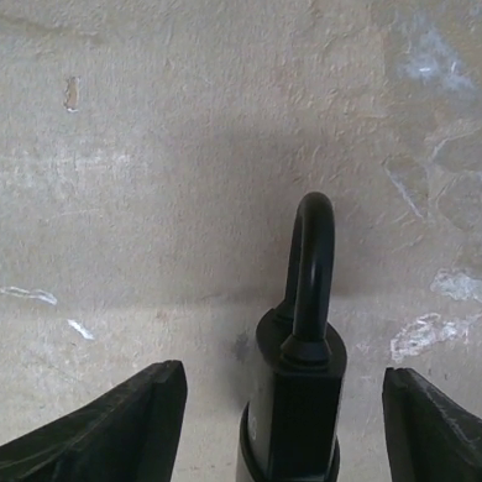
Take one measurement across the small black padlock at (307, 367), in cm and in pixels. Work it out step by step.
Actual size ≈ 2.1 cm
Edge pixels: (261, 364), (345, 370)
Size in the image = √((345 - 261)² + (370 - 364)²) = 84 px
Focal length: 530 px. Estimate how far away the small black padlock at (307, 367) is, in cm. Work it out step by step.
Distance = focal length × actual size / size in the image = 530 × 2.1 / 84 = 13.2 cm
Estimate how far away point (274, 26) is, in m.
0.150
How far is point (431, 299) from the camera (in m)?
0.183
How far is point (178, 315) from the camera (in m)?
0.178
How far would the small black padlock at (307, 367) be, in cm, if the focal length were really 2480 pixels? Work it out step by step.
Distance = focal length × actual size / size in the image = 2480 × 2.1 / 84 = 62.0 cm
